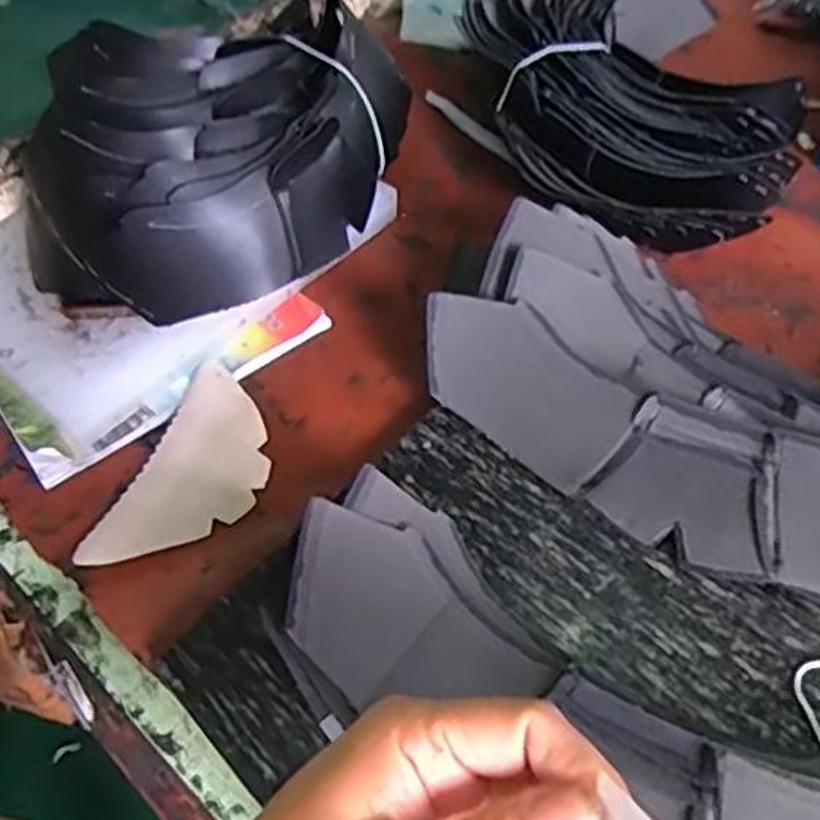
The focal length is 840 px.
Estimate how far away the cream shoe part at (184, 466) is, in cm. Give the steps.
Opposite edges: (219, 363), (78, 567)
True size ~ 14.7 cm
Size in pixels = sqrt((219 - 78)**2 + (567 - 363)**2) = 248 px
Distance from the camera = focal length * true size / size in pixels = 840 * 14.7 / 248 = 49.8 cm
